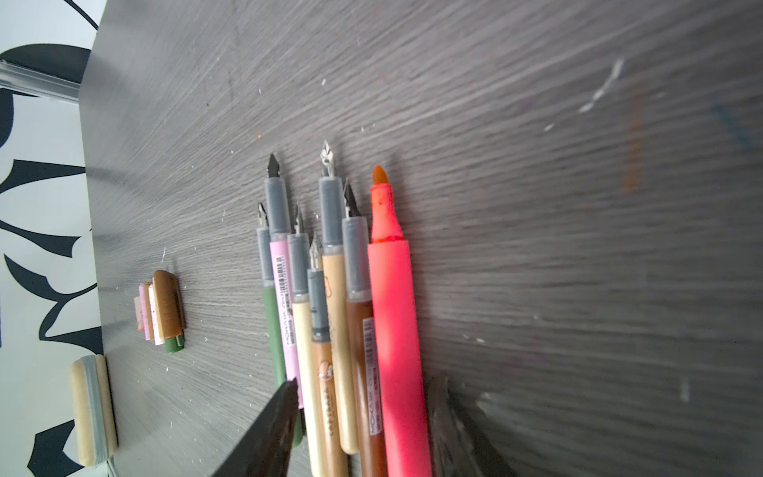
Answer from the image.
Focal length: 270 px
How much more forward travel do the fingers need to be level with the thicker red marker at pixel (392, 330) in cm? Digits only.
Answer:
0.7
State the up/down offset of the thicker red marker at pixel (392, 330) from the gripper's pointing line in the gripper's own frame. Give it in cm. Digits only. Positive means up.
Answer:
2.1
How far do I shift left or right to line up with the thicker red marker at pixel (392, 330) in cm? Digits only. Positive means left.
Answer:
-1.0
